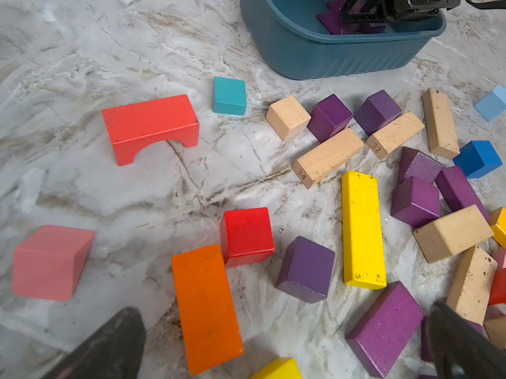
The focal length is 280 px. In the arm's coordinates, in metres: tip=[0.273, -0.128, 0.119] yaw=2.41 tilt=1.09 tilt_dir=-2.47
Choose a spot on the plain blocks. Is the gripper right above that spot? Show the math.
Plain blocks: at (326, 156)
Where the gripper would land: (244, 333)
Offset right in the image: about 0.063 m
Offset up in the image: about 0.128 m
Image right, in the arm's axes = (cos(yaw), sin(yaw)) = (cos(2.41), sin(2.41)) = (-0.744, 0.668)
Image up, in the arm's axes = (-sin(yaw), cos(yaw)) = (-0.668, -0.744)
Move = offset right * image right + offset up * image up = 0.063 * (-0.744, 0.668) + 0.128 * (-0.668, -0.744) = (-0.132, -0.053) m
Target = tip + move = (0.273, -0.128) + (-0.132, -0.053) = (0.141, -0.181) m
Distance to move = sqrt((-0.132)^2 + (-0.053)^2) = 0.142 m
Lined up (within 0.02 m)? 0.142 >= 0.02, so no
